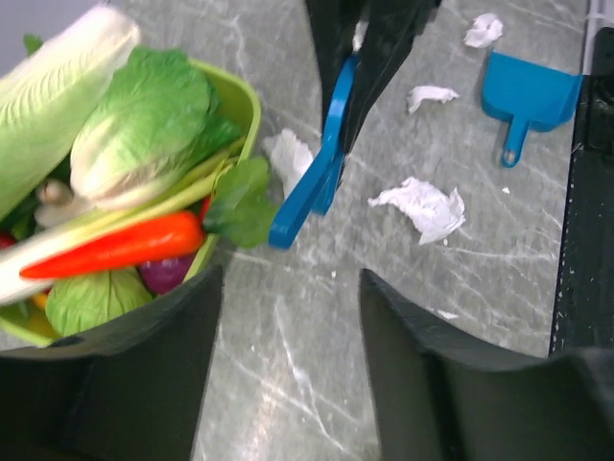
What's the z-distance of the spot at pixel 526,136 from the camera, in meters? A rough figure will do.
0.47
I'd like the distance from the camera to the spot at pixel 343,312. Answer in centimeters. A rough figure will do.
44
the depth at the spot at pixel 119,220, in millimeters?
401
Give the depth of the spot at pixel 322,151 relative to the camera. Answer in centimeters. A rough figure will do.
20
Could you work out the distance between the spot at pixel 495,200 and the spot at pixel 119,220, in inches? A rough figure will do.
18
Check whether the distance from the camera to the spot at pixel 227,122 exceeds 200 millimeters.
Yes
